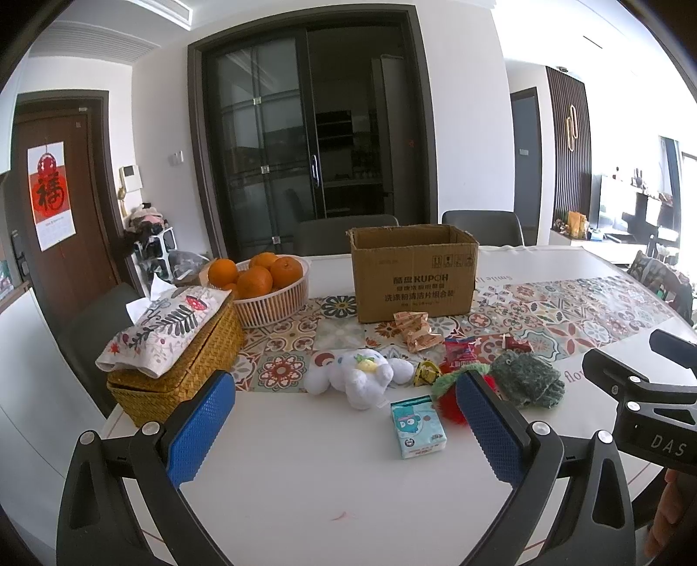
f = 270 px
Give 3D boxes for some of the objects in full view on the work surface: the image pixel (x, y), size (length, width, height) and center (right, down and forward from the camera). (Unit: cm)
1. white plush toy: [364, 375]; [15.0, 6.7, 6.9]; [1.7, 12.9, 33.0] cm

